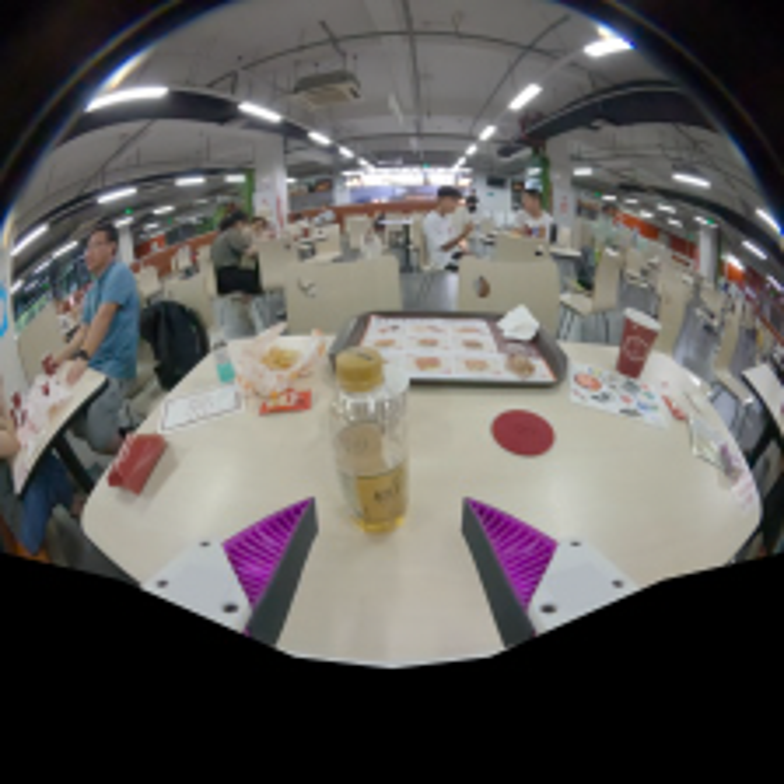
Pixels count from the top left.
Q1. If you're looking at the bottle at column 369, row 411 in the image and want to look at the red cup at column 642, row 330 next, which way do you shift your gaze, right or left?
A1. right

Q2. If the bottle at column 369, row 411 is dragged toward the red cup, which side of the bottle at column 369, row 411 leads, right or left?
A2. right

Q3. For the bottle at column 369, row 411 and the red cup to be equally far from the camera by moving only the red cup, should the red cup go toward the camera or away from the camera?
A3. toward the camera

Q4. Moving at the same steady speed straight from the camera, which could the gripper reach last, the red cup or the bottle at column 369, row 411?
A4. the red cup

